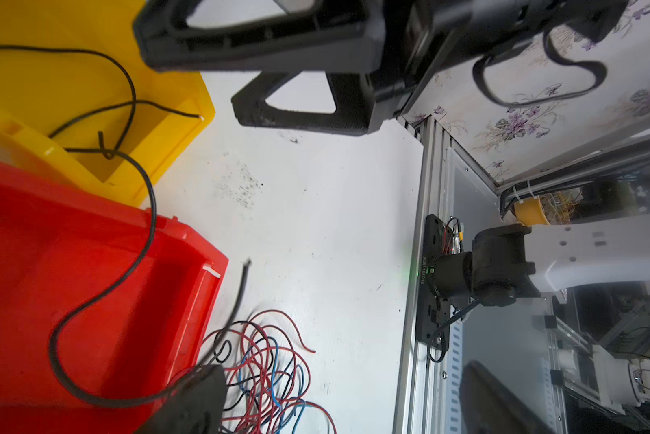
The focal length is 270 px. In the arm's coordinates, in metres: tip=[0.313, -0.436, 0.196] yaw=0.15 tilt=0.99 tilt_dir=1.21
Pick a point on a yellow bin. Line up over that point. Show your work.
Yellow bin: at (22, 92)
Where the gripper would land: (213, 346)
Offset right in the image: about -0.156 m
Offset up in the image: about 0.164 m
Image right, in the arm's axes = (cos(yaw), sin(yaw)) = (cos(0.15), sin(0.15)) = (0.989, 0.149)
Image up, in the arm's axes = (-sin(yaw), cos(yaw)) = (-0.149, 0.989)
Move = offset right * image right + offset up * image up = -0.156 * (0.989, 0.149) + 0.164 * (-0.149, 0.989) = (-0.179, 0.139) m
New position = tip + move = (0.313, -0.436) + (-0.179, 0.139) = (0.134, -0.297) m
Distance to move = sqrt((-0.179)^2 + 0.139^2) = 0.227 m
Lined up already (within 0.02 m)? 0.227 >= 0.02, so no
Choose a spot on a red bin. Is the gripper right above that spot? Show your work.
Red bin: at (49, 241)
Where the gripper would land: (213, 346)
Offset right in the image: about -0.117 m
Offset up in the image: about 0.066 m
Image right, in the arm's axes = (cos(yaw), sin(yaw)) = (cos(0.15), sin(0.15)) = (0.989, 0.149)
Image up, in the arm's axes = (-sin(yaw), cos(yaw)) = (-0.149, 0.989)
Move = offset right * image right + offset up * image up = -0.117 * (0.989, 0.149) + 0.066 * (-0.149, 0.989) = (-0.126, 0.048) m
New position = tip + move = (0.313, -0.436) + (-0.126, 0.048) = (0.187, -0.388) m
Distance to move = sqrt((-0.126)^2 + 0.048^2) = 0.135 m
Lined up (within 0.02 m)? 0.135 >= 0.02, so no
